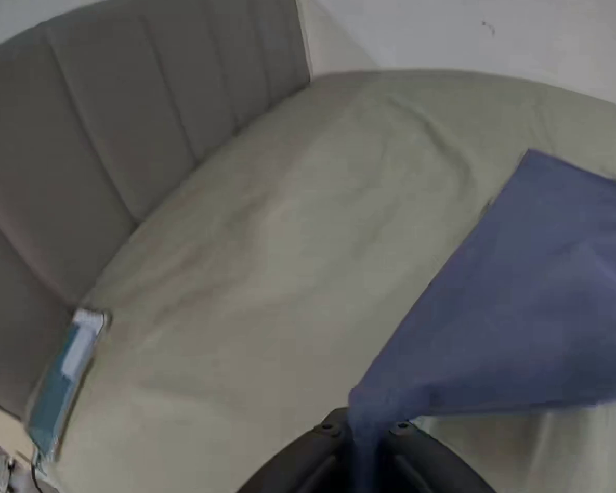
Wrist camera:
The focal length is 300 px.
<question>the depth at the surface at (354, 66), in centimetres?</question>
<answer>Close to 90.4 cm.</answer>
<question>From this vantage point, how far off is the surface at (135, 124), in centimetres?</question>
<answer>38.4 cm.</answer>
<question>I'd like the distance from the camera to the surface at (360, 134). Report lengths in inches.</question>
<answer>The camera is 17.3 in from the surface at (360, 134).</answer>
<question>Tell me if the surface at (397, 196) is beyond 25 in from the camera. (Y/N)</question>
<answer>N</answer>
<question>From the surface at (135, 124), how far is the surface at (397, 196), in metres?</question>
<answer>0.390 m</answer>
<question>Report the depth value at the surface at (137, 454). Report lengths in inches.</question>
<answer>The depth is 6.2 in.</answer>
